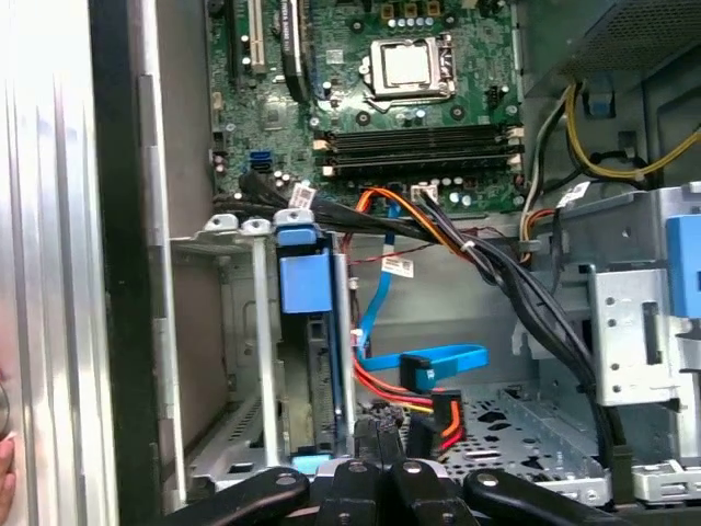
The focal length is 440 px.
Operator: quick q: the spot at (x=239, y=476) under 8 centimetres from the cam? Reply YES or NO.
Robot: NO
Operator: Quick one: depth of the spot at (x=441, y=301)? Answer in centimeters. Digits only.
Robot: 36.0
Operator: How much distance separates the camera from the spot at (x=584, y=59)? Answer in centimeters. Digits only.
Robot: 29.3
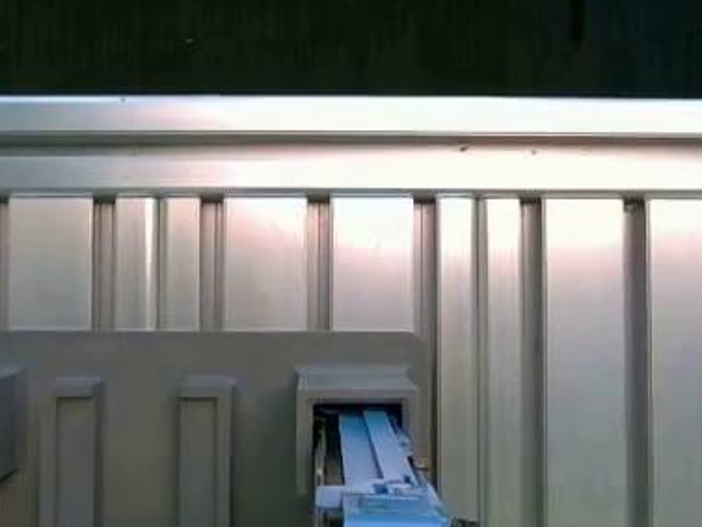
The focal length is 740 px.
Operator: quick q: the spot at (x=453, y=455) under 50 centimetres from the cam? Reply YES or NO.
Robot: YES
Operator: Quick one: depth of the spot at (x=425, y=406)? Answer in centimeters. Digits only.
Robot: 27.0
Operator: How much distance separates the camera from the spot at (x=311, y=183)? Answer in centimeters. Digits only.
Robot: 27.4
